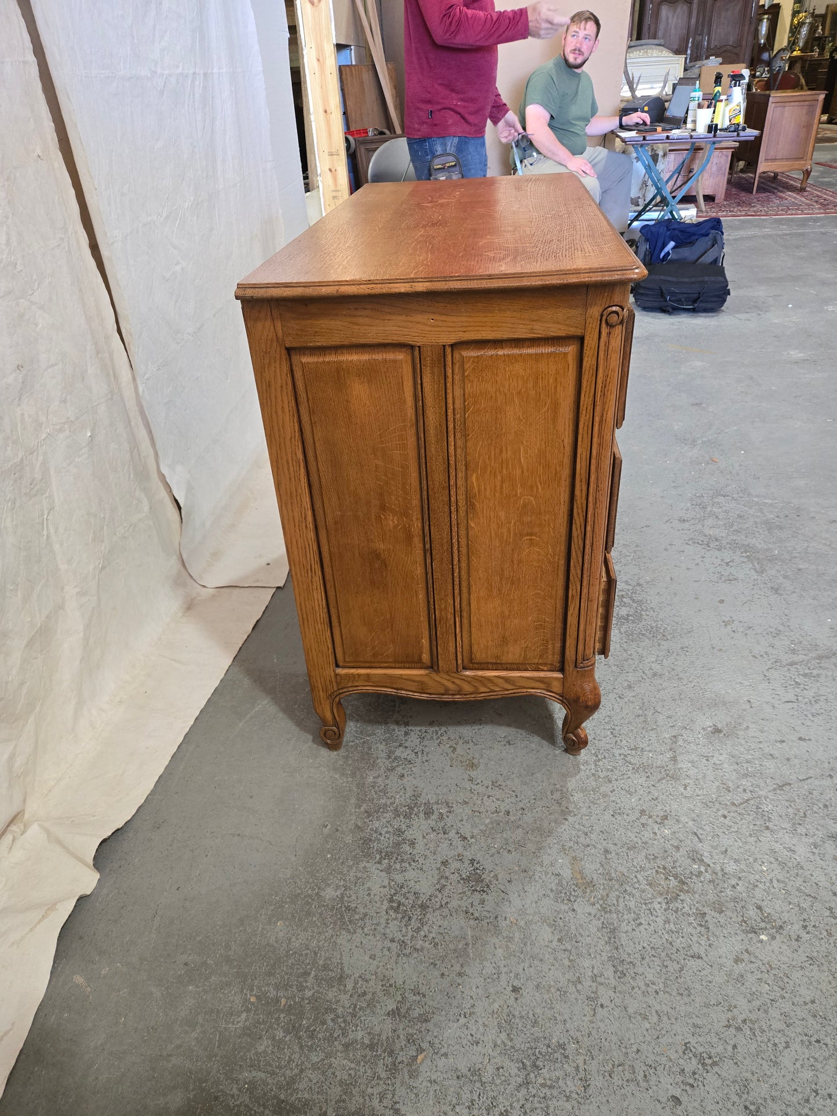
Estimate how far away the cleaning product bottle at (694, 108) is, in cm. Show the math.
Opposite edges: (698, 79), (689, 131)
True size: about 37.5 cm
Size in pixels = sqrt((698 - 689)^2 + (131 - 79)^2) = 53 px
Focal length: about 740 px
Distance = focal length * true size / size in pixels = 740 * 37.5 / 53 = 523.6 cm
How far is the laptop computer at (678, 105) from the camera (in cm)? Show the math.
Opposite edges: (689, 78), (671, 125)
True size: about 36.1 cm
Size in pixels = sqrt((689 - 671)^2 + (125 - 78)^2) = 50 px
Distance = focal length * true size / size in pixels = 740 * 36.1 / 50 = 534.3 cm
